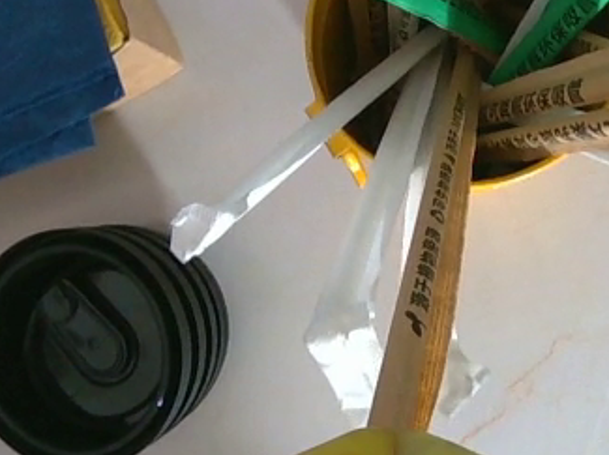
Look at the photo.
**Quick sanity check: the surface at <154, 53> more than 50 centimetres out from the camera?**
no

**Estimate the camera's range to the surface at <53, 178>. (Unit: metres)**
0.349 metres

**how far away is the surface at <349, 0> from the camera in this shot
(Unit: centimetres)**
22.9 centimetres

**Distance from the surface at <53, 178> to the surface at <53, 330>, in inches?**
3.2 inches

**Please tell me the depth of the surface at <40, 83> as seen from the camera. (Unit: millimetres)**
275 millimetres

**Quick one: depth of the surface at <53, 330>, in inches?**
11.8 inches

